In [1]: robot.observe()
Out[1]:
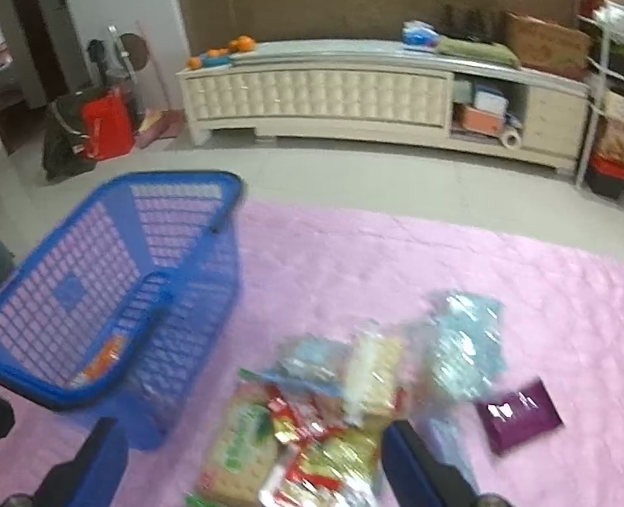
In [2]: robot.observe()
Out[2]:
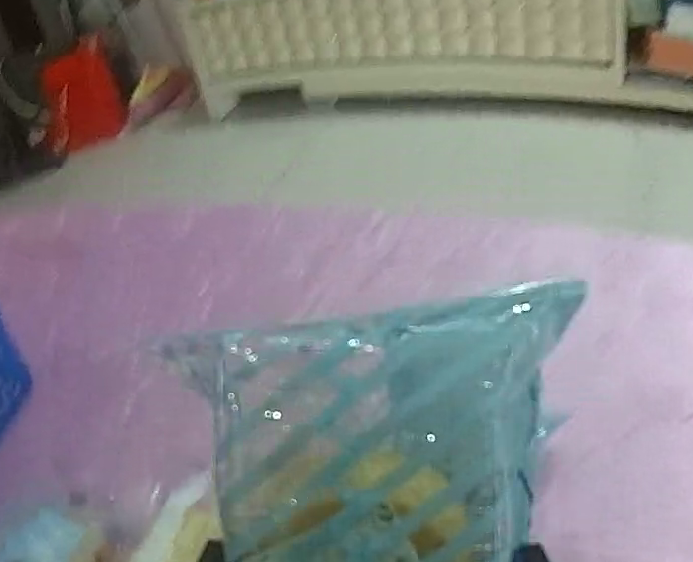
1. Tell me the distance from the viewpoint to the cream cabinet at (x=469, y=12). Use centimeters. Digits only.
124.1
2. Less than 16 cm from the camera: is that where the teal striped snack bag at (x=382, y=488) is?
yes
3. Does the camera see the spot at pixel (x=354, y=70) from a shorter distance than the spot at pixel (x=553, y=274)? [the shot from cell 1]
no
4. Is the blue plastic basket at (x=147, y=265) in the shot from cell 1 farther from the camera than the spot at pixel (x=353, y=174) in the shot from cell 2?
no
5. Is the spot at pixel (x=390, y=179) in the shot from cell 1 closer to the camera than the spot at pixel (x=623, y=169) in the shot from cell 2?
no
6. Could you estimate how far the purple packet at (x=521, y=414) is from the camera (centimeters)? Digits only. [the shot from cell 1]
28.8
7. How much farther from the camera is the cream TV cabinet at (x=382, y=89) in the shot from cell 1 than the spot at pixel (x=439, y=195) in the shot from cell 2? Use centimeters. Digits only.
25.2
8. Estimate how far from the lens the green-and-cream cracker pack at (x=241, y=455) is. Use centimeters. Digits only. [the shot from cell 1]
27.5
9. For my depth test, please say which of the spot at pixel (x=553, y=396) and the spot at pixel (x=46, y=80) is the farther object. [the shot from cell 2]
spot at pixel (x=46, y=80)
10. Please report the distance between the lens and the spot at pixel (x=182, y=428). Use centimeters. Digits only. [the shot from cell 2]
28.7
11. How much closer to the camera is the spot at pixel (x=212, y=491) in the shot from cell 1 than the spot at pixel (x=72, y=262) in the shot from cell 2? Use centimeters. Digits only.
18.6
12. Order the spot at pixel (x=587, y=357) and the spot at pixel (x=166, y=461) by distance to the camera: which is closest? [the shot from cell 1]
spot at pixel (x=166, y=461)
